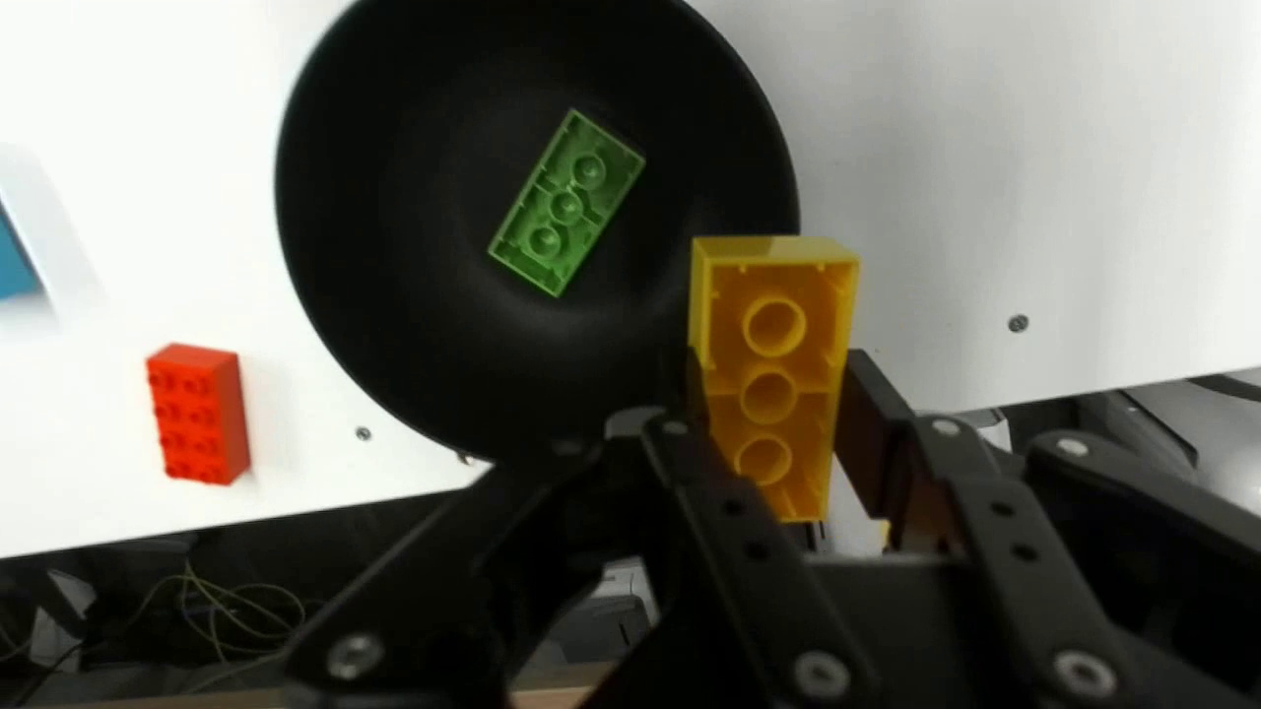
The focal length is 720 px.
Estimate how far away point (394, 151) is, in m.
0.268
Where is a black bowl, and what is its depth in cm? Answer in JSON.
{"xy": [414, 256], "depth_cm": 28.9}
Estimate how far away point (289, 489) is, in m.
0.369
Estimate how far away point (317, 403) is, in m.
0.347
